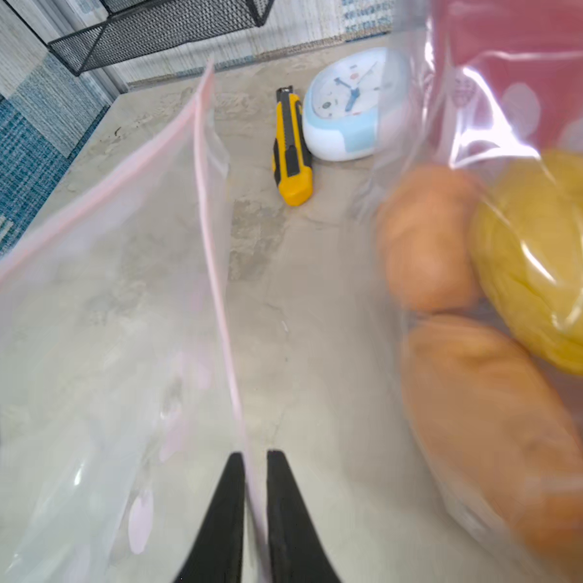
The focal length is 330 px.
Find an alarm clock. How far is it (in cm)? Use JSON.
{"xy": [343, 95], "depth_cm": 30.1}
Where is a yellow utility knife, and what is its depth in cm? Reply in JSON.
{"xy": [291, 164], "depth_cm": 30.1}
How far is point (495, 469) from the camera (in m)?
0.12
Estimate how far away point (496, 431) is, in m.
0.12
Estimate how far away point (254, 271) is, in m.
0.29
